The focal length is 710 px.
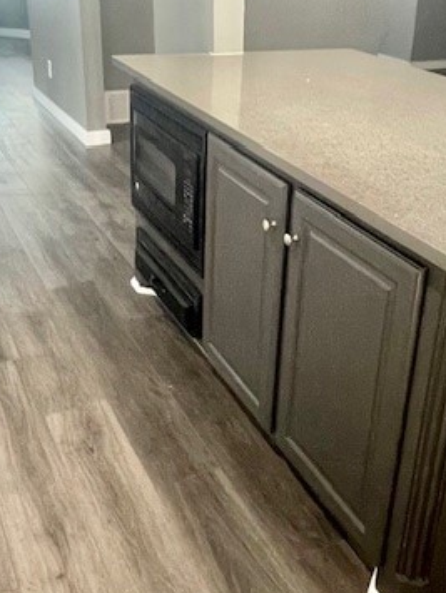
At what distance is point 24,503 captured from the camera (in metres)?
1.93

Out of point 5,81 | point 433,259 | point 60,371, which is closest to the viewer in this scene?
point 433,259

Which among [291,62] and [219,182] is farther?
[291,62]

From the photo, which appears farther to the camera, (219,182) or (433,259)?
(219,182)

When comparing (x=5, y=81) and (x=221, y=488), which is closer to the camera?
(x=221, y=488)

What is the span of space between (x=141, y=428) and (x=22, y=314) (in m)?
0.84

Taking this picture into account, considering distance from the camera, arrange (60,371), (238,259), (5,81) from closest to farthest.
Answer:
(238,259)
(60,371)
(5,81)

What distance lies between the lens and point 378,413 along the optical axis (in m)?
1.46

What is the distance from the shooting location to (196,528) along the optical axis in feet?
6.02

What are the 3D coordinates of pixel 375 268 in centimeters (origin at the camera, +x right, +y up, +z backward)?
(30, 6, -137)

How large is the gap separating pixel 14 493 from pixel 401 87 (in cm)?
164

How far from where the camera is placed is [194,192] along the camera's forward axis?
2.12 meters

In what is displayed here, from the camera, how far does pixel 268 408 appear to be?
193 centimetres

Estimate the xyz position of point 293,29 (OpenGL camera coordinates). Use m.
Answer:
(0.45, 1.75, -4.49)

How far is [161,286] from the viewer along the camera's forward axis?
2586 mm

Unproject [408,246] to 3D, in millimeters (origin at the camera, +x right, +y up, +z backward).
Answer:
(316, 85, -1190)

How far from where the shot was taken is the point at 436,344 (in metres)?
1.26

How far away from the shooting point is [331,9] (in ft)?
14.8

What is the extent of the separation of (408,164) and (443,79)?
3.42 feet

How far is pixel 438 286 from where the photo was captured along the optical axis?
1.22 metres

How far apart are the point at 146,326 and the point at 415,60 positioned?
5631mm

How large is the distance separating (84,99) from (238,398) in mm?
3046

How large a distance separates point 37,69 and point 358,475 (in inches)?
193
